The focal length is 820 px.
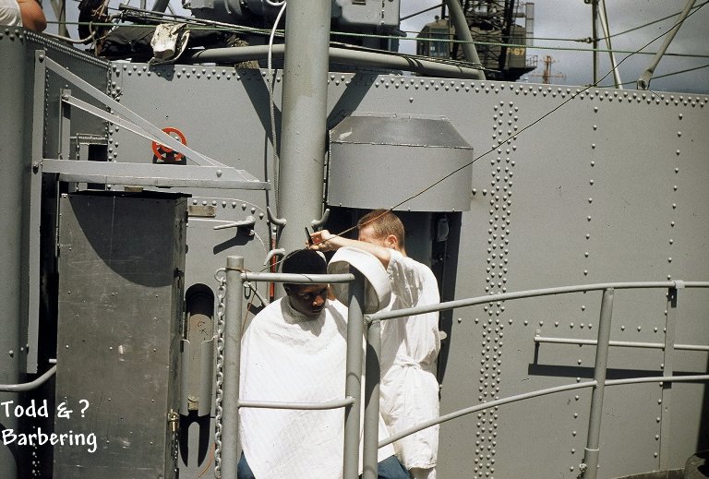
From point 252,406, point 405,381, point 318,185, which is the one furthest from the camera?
point 318,185

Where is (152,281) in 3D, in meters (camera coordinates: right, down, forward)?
(-0.95, 0.20, 3.89)

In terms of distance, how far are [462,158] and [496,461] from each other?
203 cm

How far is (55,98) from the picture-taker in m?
4.26

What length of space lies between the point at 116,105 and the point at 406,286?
186 cm

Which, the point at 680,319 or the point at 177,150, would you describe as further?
the point at 680,319

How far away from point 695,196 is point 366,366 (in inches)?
136

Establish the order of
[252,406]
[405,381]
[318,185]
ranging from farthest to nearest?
[318,185], [405,381], [252,406]

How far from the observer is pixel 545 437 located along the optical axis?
5.45 meters

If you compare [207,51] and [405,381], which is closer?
[405,381]

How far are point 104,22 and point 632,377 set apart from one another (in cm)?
453

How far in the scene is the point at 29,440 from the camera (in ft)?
13.9

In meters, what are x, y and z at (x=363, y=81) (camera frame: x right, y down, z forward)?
(0.06, -1.01, 5.29)

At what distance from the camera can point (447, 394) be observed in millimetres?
5406

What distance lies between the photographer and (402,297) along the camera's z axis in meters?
3.73

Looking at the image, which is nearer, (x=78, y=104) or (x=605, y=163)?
(x=78, y=104)

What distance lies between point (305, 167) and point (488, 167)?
1287 mm

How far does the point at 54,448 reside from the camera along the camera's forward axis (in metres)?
3.86

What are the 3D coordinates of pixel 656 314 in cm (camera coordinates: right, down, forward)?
(204, 50, 556)

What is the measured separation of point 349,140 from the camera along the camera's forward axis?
4.85 metres

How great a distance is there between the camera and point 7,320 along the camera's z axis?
4.02 metres

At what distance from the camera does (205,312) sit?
16.8ft

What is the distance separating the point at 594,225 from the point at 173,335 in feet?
9.67
